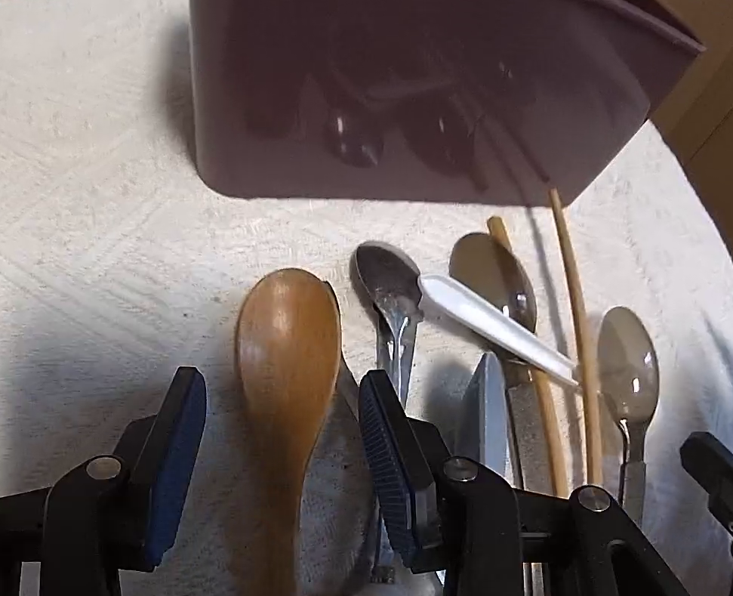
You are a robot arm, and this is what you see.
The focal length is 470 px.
Distance to point (663, 286) exceeds distance to point (319, 254) by how much?
A. 50mm
B. 11mm
C. 23mm
A. 50mm
Distance of point (297, 25) from the lens?
A. 204mm
B. 48mm
C. 99mm
D. 23mm
C. 99mm
What's the camera depth reading for point (189, 87)?
A. 87mm
B. 349mm
C. 700mm
D. 174mm
D. 174mm
